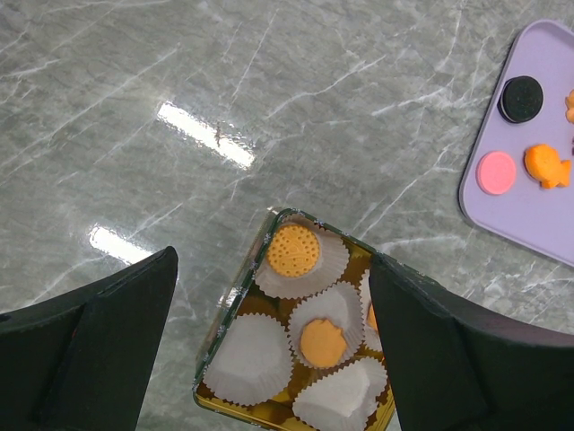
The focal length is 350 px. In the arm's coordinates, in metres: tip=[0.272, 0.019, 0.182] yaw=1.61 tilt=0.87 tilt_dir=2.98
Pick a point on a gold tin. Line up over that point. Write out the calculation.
Gold tin: pixel (244, 298)
Where the gripper would land: (236, 230)
Gap right in the image ≈ 0.005 m
Gap up in the image ≈ -0.056 m
Image right, in the arm's axes = (cos(yaw), sin(yaw)) = (cos(1.61), sin(1.61)) = (-0.039, 0.999)
Image up, in the arm's axes = (-sin(yaw), cos(yaw)) = (-0.999, -0.039)
Move = gap right · image right + gap up · image up = 0.005 · (-0.039, 0.999) + (-0.056) · (-0.999, -0.039) = (0.056, 0.007) m
Target = tip + move = (0.272, 0.019) + (0.056, 0.007) = (0.328, 0.026) m
Distance to move = √(0.056² + 0.007²) = 0.056 m
Lined up already (within 0.02 m)? 0.056 ≥ 0.02, so no
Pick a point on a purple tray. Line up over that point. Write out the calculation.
Purple tray: pixel (533, 215)
Where the gripper would land: (236, 230)
Gap right in the image ≈ 0.318 m
Gap up in the image ≈ 0.016 m
Image right, in the arm's axes = (cos(yaw), sin(yaw)) = (cos(1.61), sin(1.61)) = (-0.039, 0.999)
Image up, in the arm's axes = (-sin(yaw), cos(yaw)) = (-0.999, -0.039)
Move = gap right · image right + gap up · image up = 0.318 · (-0.039, 0.999) + 0.016 · (-0.999, -0.039) = (-0.028, 0.317) m
Target = tip + move = (0.272, 0.019) + (-0.028, 0.317) = (0.244, 0.336) m
Distance to move = √((-0.028)² + 0.317²) = 0.318 m
Lined up already (within 0.02 m)? 0.318 ≥ 0.02, so no
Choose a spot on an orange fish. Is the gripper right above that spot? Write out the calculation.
Orange fish: pixel (544, 166)
Where the gripper would land: (236, 230)
Gap right in the image ≈ 0.310 m
Gap up in the image ≈ 0.066 m
Image right, in the arm's axes = (cos(yaw), sin(yaw)) = (cos(1.61), sin(1.61)) = (-0.039, 0.999)
Image up, in the arm's axes = (-sin(yaw), cos(yaw)) = (-0.999, -0.039)
Move = gap right · image right + gap up · image up = 0.310 · (-0.039, 0.999) + 0.066 · (-0.999, -0.039) = (-0.078, 0.307) m
Target = tip + move = (0.272, 0.019) + (-0.078, 0.307) = (0.194, 0.326) m
Distance to move = √((-0.078)² + 0.307²) = 0.317 m
Lined up (within 0.02 m)? 0.317 ≥ 0.02, so no
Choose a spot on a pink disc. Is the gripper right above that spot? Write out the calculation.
Pink disc: pixel (497, 166)
Where the gripper would land: (236, 230)
Gap right in the image ≈ 0.263 m
Gap up in the image ≈ 0.066 m
Image right, in the arm's axes = (cos(yaw), sin(yaw)) = (cos(1.61), sin(1.61)) = (-0.039, 0.999)
Image up, in the arm's axes = (-sin(yaw), cos(yaw)) = (-0.999, -0.039)
Move = gap right · image right + gap up · image up = 0.263 · (-0.039, 0.999) + 0.066 · (-0.999, -0.039) = (-0.076, 0.260) m
Target = tip + move = (0.272, 0.019) + (-0.076, 0.260) = (0.196, 0.279) m
Distance to move = √((-0.076)² + 0.260²) = 0.271 m
Lined up (within 0.02 m)? 0.271 ≥ 0.02, so no
